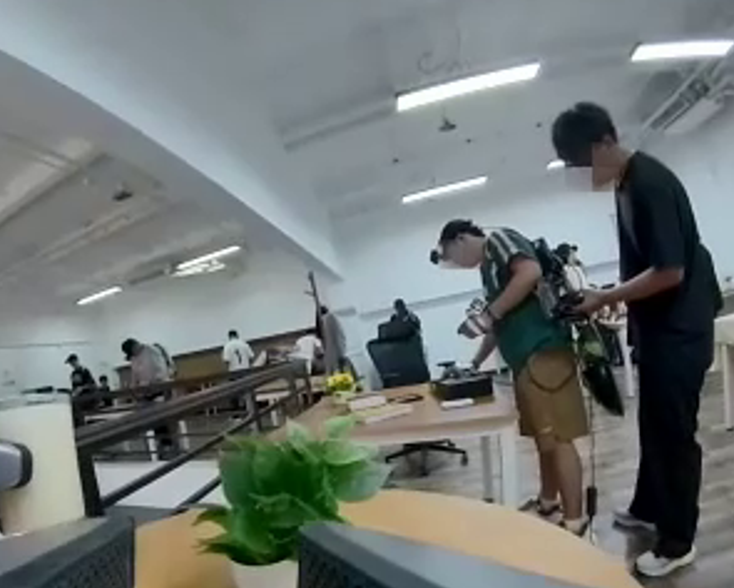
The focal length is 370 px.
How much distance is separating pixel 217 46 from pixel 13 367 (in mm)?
5075

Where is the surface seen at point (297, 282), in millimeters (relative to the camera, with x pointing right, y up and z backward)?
(-1084, 191, -5997)

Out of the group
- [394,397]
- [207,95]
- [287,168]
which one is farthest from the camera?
[287,168]

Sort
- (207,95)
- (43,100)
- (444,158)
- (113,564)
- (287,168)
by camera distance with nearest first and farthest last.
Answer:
(113,564) < (43,100) < (207,95) < (287,168) < (444,158)

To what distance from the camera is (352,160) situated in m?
5.267

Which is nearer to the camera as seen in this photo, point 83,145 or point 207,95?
point 207,95

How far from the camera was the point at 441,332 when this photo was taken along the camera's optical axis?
6.530 meters

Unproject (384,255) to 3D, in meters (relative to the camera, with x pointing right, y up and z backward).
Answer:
(0.298, 0.644, -6.581)

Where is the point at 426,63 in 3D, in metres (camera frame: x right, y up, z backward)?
(0.615, 1.973, -3.233)

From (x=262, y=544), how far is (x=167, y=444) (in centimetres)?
371.7

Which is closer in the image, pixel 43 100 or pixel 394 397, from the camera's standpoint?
pixel 43 100

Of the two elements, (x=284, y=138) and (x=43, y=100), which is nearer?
(x=43, y=100)

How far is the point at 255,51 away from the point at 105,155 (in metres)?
1.781

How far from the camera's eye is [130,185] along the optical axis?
3709mm

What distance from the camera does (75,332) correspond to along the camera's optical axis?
4517 millimetres

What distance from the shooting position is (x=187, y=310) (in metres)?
5.450

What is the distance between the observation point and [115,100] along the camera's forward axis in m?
1.314

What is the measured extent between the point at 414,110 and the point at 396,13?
5.106 ft

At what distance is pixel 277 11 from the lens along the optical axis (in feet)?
8.644

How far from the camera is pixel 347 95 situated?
3.946m

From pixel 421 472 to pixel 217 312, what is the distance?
403.4 centimetres

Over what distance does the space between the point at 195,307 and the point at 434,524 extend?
5585 millimetres

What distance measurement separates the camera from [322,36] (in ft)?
10.015
